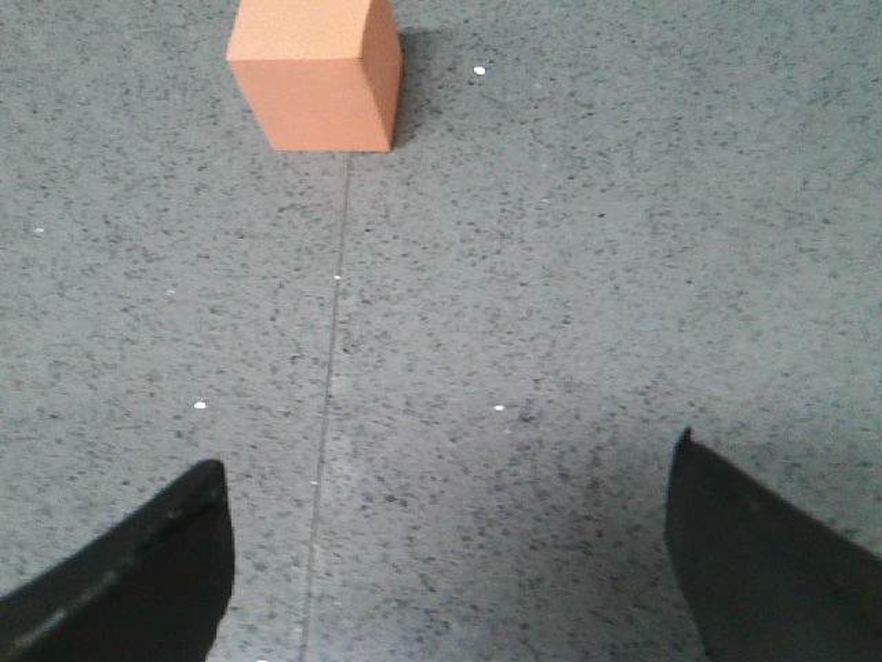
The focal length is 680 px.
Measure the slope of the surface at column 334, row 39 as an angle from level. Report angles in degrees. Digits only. 1
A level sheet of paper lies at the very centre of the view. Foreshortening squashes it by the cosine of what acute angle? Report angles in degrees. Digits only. 23
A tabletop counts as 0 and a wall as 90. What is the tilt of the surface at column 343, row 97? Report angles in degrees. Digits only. 89
